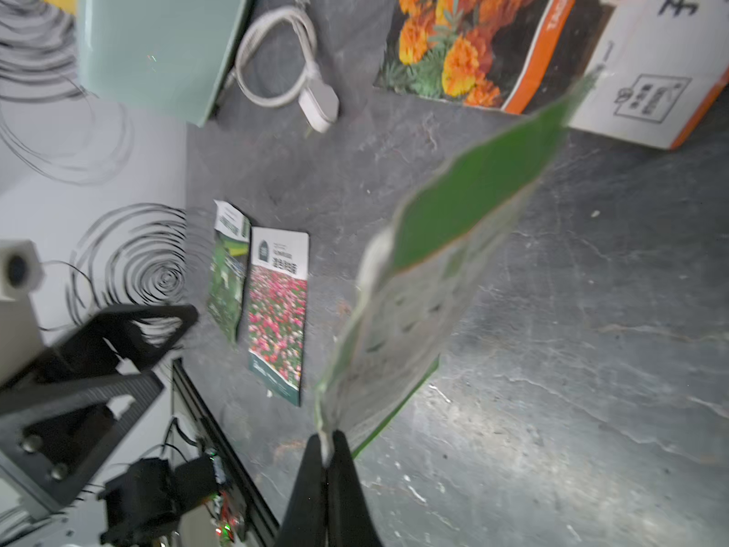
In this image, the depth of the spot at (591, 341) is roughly 0.153m.
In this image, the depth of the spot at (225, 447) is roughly 0.466m.
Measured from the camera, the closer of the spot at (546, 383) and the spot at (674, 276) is the spot at (674, 276).
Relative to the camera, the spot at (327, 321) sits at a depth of 0.279m.
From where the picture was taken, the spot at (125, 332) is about 0.237m away.
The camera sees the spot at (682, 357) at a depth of 0.134m.
